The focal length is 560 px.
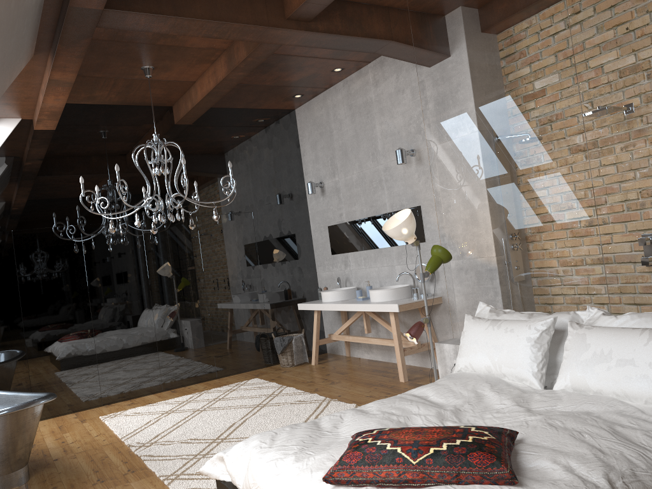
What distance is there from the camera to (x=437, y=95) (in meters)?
4.53

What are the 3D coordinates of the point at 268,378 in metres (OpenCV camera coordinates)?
(-0.66, 1.54, 6.49)

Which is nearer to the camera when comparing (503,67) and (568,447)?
(568,447)

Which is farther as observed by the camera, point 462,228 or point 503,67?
point 462,228

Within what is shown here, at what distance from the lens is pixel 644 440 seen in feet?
7.60

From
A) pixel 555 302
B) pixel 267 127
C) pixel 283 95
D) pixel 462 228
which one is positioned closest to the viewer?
pixel 555 302

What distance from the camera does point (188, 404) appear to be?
18.6 feet

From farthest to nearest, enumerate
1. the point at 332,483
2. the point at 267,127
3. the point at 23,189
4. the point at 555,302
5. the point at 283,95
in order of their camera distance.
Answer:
the point at 267,127 > the point at 283,95 > the point at 23,189 > the point at 555,302 > the point at 332,483

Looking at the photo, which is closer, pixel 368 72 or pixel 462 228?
pixel 462 228

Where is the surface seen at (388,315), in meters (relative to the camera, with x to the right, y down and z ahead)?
(0.71, 0.81, 6.43)

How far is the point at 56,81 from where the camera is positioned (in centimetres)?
478

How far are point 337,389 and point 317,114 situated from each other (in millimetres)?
3584

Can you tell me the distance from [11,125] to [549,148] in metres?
5.29

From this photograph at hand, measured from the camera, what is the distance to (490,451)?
210cm

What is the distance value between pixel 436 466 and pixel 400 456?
5.6 inches

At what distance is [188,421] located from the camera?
503cm

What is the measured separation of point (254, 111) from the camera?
7.44m

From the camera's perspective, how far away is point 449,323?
5.60 meters

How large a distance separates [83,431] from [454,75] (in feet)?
14.8

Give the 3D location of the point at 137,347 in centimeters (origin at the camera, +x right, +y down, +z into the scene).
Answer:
(-215, 117, 642)

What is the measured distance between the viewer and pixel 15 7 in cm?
315

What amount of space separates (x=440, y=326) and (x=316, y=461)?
3435 millimetres

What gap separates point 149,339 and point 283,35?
151 inches
